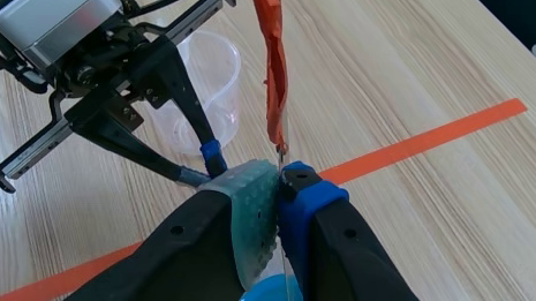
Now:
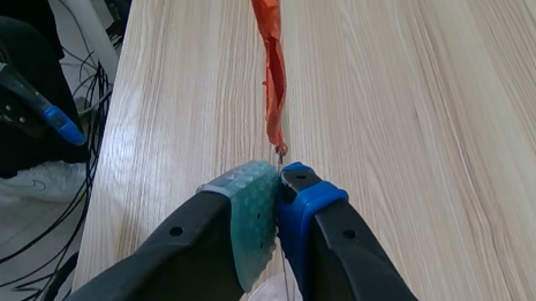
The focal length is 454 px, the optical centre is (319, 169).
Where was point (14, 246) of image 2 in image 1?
out of view
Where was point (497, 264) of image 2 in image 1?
[324, 40]
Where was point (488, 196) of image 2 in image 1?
[308, 3]
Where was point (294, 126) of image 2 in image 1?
out of view
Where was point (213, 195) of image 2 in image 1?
on the gripper
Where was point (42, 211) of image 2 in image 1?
out of view
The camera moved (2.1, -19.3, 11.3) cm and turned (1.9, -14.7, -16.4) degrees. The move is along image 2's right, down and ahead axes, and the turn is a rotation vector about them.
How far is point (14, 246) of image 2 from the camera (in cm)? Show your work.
Match in image 1: out of view, so can't triangulate
Depth by eye ≈ 122.1 cm
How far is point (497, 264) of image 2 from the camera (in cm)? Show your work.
Match in image 1: (324, 40)
Lens distortion: small
With the camera's turn undone = (324, 40) rotated by (-1.9, 14.7, 16.4) degrees = (478, 74)
Disparity in y = 74 − 264 = -190 px
Pixels from centre = 74 − 169 = -95 px
Depth = (focal length × move down − pixels from centre × move ahead) ÷ disparity = (454 × (-19.3) − (-95) × 11.3) ÷ (-190) = (-8762.2 − (-1073.5)) ÷ (-190) = -7688.7 ÷ (-190) = 40.5 cm
